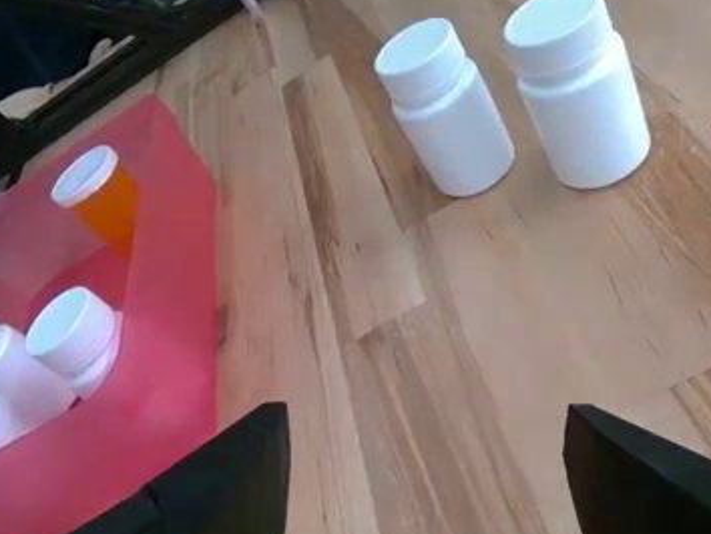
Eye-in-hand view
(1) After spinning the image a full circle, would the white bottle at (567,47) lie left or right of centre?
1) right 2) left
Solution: 1) right
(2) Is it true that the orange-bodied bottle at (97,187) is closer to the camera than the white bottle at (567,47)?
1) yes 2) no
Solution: 2) no
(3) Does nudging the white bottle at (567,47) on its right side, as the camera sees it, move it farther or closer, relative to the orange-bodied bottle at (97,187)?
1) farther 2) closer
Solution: 2) closer
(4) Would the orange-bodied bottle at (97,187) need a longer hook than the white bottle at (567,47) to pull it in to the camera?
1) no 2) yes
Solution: 2) yes
